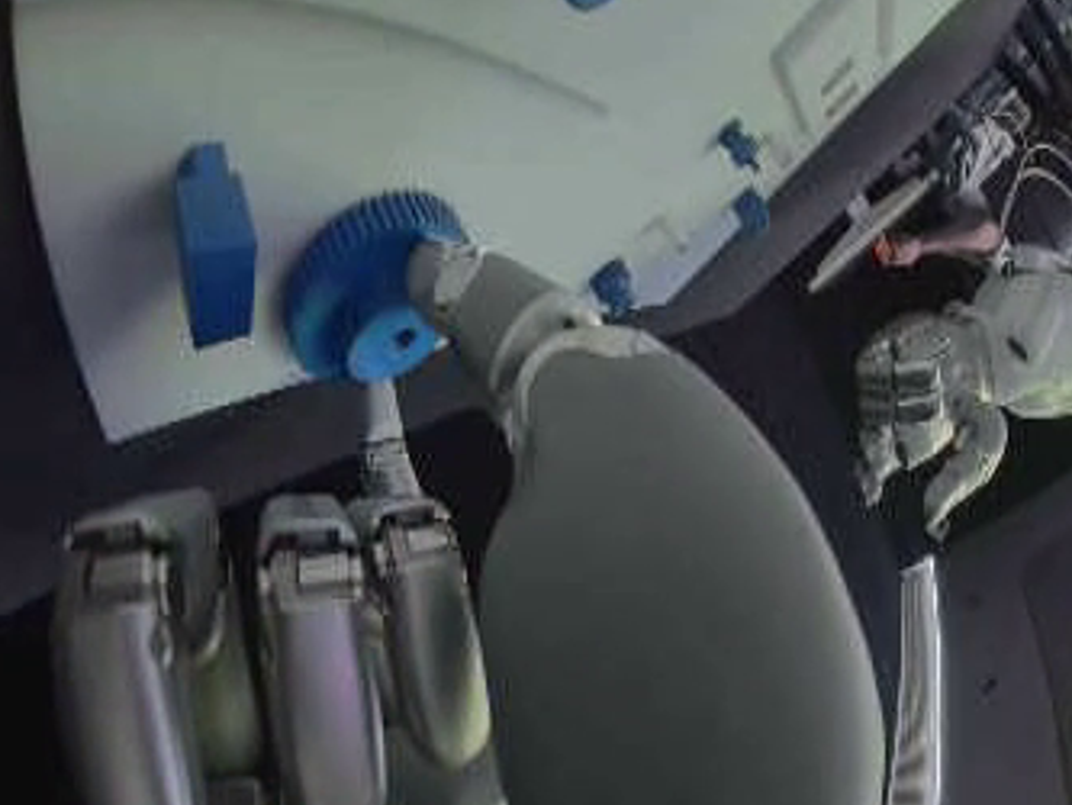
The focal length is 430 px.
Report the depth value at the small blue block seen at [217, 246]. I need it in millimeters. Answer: Looks like 58 mm.
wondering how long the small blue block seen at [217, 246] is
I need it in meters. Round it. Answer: 0.03 m, roughly.
